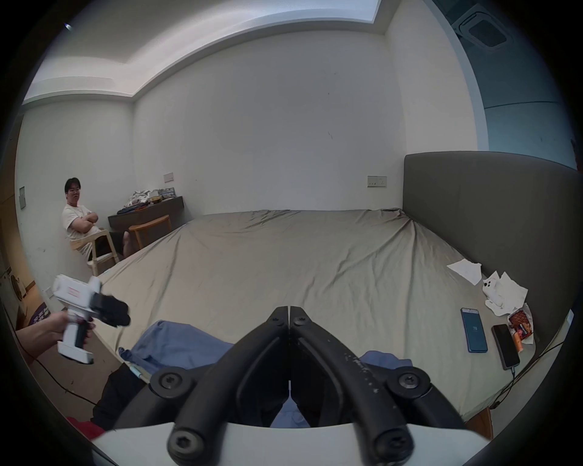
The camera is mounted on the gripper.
From the viewpoint of this photo, the spot at pixel (x=277, y=175) is 1.448 meters away.
The depth of the spot at pixel (x=347, y=240) is 0.866 meters.
Between the spot at pixel (x=397, y=202) and the spot at pixel (x=404, y=273), the greater distance from the camera belongs to the spot at pixel (x=397, y=202).
As the crow flies, the spot at pixel (x=382, y=107) to the spot at pixel (x=347, y=240) is 1.222 meters.
How much farther the spot at pixel (x=250, y=207) is than the spot at pixel (x=369, y=278) from the camera: 1.041 meters.
The distance from the camera to the spot at pixel (x=382, y=107) is 1.072 meters.
